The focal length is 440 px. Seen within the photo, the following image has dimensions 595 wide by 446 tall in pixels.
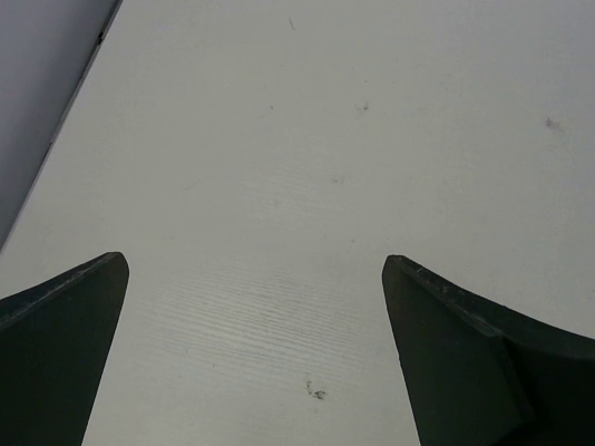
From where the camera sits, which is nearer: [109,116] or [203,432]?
[203,432]

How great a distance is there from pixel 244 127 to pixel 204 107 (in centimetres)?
4.6

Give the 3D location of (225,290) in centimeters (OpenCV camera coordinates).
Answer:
(-5.9, 5.6, 35.8)

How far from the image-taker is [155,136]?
407mm

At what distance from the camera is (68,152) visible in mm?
394

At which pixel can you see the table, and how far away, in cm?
(309,106), 43.2 cm

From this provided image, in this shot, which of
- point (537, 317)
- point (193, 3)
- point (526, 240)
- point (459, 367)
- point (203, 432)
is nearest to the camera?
point (459, 367)

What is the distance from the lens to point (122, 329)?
340mm

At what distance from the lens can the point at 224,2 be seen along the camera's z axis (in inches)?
18.80

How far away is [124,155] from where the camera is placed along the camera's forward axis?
0.396 m

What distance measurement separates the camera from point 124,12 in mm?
463

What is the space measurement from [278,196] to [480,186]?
18.8cm

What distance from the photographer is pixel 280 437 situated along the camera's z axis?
32.1 cm

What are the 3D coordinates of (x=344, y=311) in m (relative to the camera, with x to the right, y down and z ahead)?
(0.038, 0.072, 0.359)

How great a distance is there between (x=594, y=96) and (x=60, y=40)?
567 millimetres

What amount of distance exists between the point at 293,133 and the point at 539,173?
0.236 metres

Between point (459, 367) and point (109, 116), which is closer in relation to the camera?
point (459, 367)

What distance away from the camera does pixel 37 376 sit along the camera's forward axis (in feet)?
0.301
